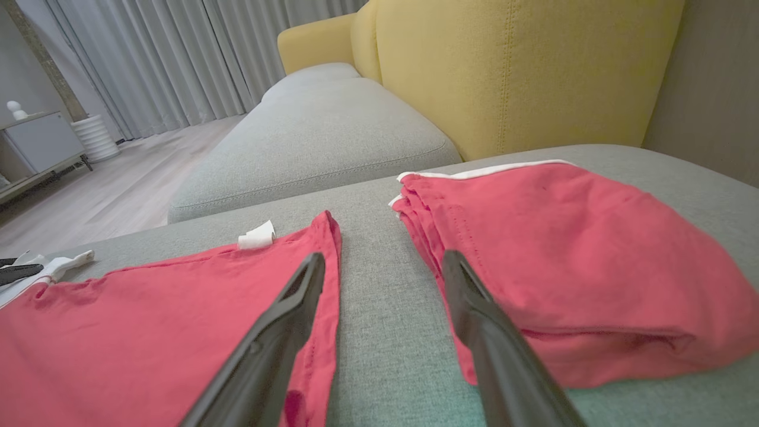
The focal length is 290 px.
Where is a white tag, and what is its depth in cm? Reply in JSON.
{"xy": [256, 236], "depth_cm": 23.0}
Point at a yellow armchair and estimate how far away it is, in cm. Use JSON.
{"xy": [504, 71], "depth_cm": 42.6}
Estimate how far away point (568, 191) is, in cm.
20.0
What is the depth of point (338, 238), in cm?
22.9
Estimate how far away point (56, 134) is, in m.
2.02
